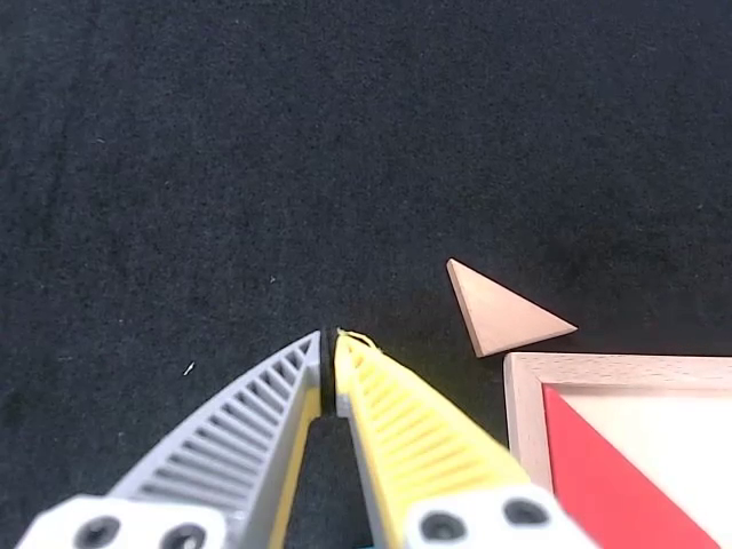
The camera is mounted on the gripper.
> how about the plain wooden triangle seen at (x=498, y=310), is it farther than 20 centimeters from the camera
(yes/no)
no
> Estimate, in the real 3D scene, the distance from the plain wooden triangle seen at (x=498, y=310) to point (x=323, y=187). Measure in centimetres. Digits only.
7.7
> Is point (x=137, y=205) more remote from the camera than point (x=339, y=22)? (yes/no)
no
> Which lies at the greater depth: point (x=54, y=382) or point (x=667, y=220)?
point (x=667, y=220)
> Point (x=329, y=327): more than 10 centimeters from the lens or not? (yes/no)
yes
> What's the camera's distance to point (x=709, y=189) (centimetres)? Digits only.
20.4
> What's the range from the camera to point (x=323, y=187) (centimetres)? Digits only.
19.4
